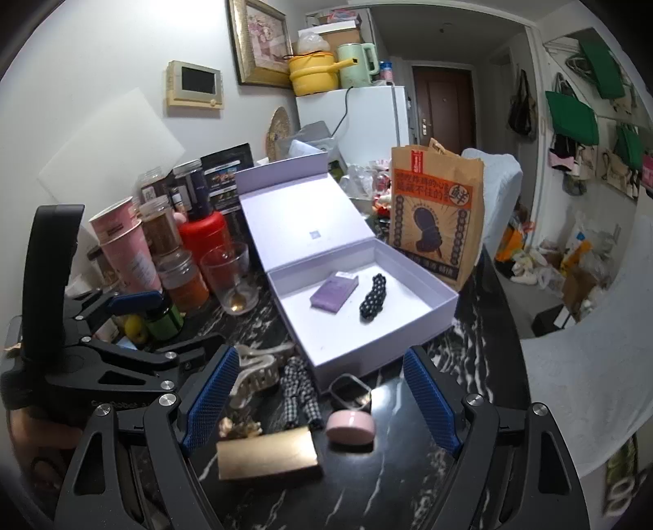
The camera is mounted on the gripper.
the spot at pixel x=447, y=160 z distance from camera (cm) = 30.4
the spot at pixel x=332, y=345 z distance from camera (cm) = 34.9
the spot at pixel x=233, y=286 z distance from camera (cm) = 39.7
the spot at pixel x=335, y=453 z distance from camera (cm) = 22.0
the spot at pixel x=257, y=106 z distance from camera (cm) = 84.6
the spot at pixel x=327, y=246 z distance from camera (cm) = 46.4
